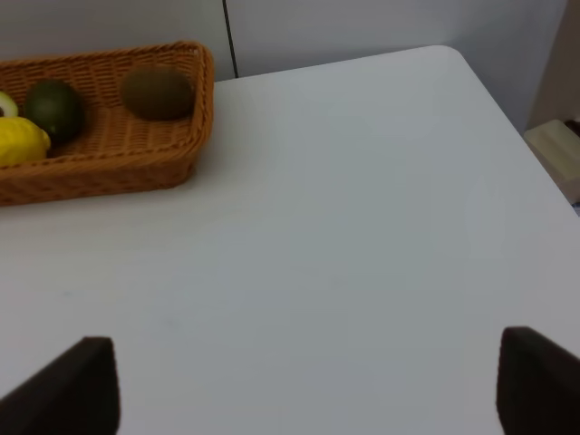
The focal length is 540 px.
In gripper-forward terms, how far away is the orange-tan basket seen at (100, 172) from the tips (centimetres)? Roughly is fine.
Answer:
About 38 centimetres.
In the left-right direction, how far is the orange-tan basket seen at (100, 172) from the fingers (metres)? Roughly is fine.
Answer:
For the orange-tan basket seen at (100, 172): 0.17 metres left.
